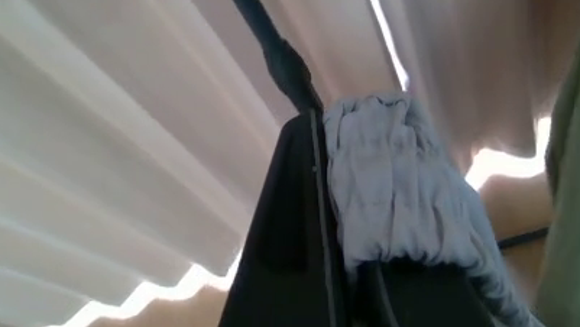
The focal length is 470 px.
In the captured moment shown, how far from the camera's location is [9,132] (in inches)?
30.30

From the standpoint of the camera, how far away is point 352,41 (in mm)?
726

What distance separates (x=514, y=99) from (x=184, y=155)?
0.653 m

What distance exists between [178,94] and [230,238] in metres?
0.498

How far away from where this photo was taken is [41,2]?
0.596m

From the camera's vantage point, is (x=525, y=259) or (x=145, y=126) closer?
(x=145, y=126)

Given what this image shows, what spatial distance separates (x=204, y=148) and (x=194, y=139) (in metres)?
0.030

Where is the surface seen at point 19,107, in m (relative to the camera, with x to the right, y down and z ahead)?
(-0.420, -0.087, 0.730)

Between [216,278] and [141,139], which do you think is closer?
[141,139]

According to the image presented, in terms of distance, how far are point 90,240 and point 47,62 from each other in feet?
1.685

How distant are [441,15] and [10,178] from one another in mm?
794

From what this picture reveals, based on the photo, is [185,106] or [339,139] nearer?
[339,139]

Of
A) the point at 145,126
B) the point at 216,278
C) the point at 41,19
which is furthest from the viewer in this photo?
the point at 216,278

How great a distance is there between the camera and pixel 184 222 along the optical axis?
1.058 metres

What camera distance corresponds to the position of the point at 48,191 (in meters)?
0.901

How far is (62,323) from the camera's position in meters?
1.398

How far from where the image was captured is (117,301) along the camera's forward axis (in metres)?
1.343

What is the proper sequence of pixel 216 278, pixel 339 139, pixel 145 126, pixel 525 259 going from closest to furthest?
1. pixel 339 139
2. pixel 145 126
3. pixel 525 259
4. pixel 216 278

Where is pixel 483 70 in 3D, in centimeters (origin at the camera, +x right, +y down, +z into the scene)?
(34.7, -16.8, 84.1)

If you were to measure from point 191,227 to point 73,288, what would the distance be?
403 mm

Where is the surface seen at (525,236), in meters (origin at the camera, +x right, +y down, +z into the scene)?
(0.514, 0.159, 1.032)

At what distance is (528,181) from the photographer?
107.9cm

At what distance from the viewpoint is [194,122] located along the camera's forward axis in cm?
80.6
